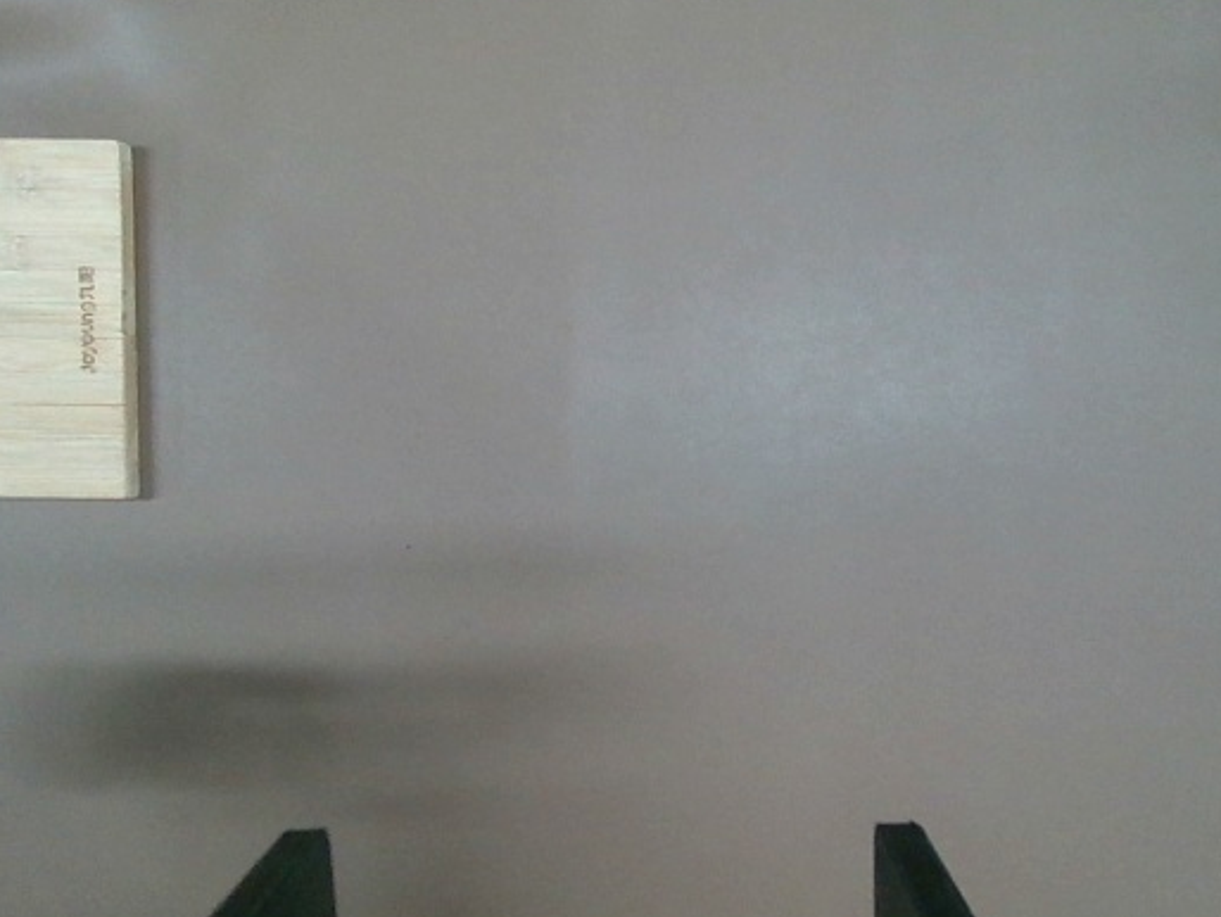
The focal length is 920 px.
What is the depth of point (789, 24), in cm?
60.3
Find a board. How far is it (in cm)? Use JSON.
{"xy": [22, 402], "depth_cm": 61.1}
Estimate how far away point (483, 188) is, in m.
0.613
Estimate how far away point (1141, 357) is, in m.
0.616
